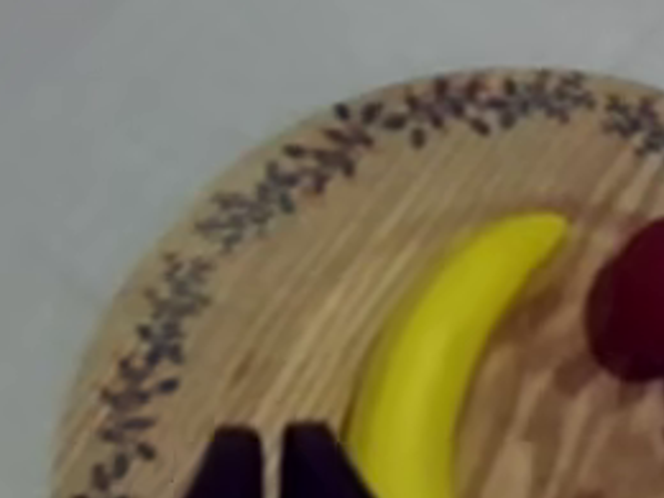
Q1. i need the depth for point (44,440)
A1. 34.4 centimeters

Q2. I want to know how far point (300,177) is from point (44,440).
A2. 13.5 centimeters

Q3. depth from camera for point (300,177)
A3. 36.8 centimeters

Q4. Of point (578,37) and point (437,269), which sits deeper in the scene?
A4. Point (578,37)

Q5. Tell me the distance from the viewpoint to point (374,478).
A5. 30.4 centimeters

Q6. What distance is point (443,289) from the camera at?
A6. 32.2 centimeters

